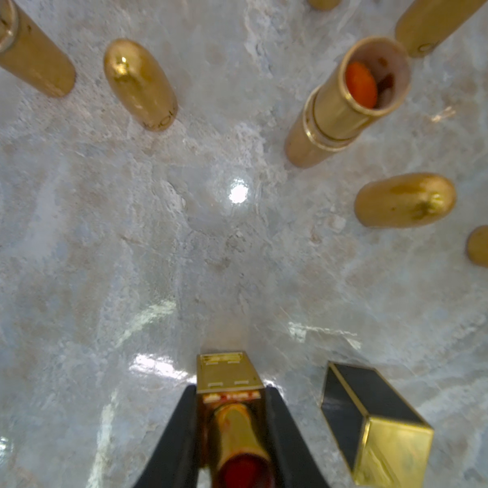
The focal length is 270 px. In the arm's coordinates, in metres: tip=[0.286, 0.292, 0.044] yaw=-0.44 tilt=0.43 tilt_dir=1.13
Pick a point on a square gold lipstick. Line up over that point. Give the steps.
Square gold lipstick: pixel (229, 422)
Spot straight below the gripper: (237, 400)
Gap right in the picture: about -0.002 m
Gap up in the picture: about 0.008 m, ignoring height (the point only appears below the landing spot because of the viewpoint)
Picture right, in the arm's axes = (cos(yaw), sin(yaw)) = (cos(-0.44), sin(-0.44)) = (0.905, -0.426)
Picture up, in the arm's axes = (-sin(yaw), cos(yaw)) = (0.426, 0.905)
Move = gap right * picture right + gap up * picture up = -0.002 * (0.905, -0.426) + 0.008 * (0.426, 0.905) = (0.002, 0.008) m
Goal = tip + move = (0.286, 0.292) + (0.002, 0.008) = (0.288, 0.300) m
Length of the move = sqrt(0.002^2 + 0.008^2) = 0.008 m
Already lined up (within 0.02 m)? 0.008 < 0.02, so yes
